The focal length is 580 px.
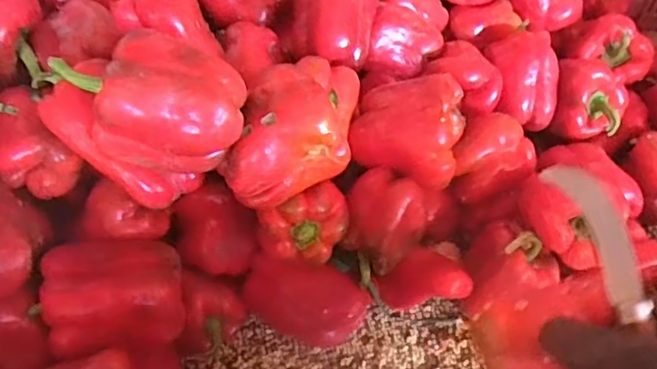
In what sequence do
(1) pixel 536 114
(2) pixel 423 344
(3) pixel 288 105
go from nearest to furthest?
(3) pixel 288 105 < (2) pixel 423 344 < (1) pixel 536 114

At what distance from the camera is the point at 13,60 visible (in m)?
0.53

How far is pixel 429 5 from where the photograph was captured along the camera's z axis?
2.308ft

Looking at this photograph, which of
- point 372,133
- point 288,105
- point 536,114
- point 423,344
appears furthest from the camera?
point 536,114

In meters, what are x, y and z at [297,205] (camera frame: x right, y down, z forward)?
(-0.028, 0.019, 0.519)

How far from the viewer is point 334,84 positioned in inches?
21.98

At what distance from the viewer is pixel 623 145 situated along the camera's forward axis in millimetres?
696

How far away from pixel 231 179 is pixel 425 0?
37.0cm

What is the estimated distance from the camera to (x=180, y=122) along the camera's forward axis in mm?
417

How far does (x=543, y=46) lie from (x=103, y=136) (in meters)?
0.51

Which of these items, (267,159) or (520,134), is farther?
(520,134)

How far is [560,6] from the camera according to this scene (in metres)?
0.73

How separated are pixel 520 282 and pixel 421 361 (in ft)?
0.44

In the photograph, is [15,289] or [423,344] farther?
[423,344]

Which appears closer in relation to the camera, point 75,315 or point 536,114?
point 75,315

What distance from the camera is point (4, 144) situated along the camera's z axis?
1.661ft

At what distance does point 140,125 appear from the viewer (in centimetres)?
41.8

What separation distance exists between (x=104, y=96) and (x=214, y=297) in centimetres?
23.9

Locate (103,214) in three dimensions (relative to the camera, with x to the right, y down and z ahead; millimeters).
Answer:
(-211, 28, 543)

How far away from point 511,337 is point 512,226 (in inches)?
11.34

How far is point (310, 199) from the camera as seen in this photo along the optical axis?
530mm

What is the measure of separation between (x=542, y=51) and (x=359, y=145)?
0.28m

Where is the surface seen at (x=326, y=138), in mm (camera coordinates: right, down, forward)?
(-2, -37, 458)
